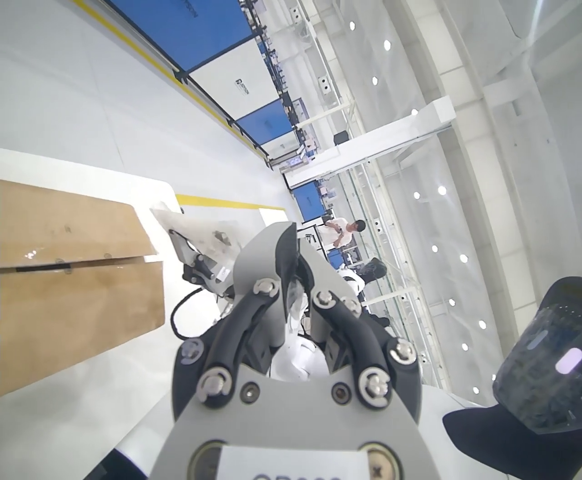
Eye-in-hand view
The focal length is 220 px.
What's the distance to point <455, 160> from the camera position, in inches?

Roughly 190 in.

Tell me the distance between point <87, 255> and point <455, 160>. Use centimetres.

Roughly 627 cm.

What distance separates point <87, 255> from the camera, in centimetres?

Roughly 28 cm.

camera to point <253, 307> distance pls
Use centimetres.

Roughly 8 cm.

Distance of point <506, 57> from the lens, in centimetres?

Roughly 309 cm.

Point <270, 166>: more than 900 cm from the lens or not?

No.

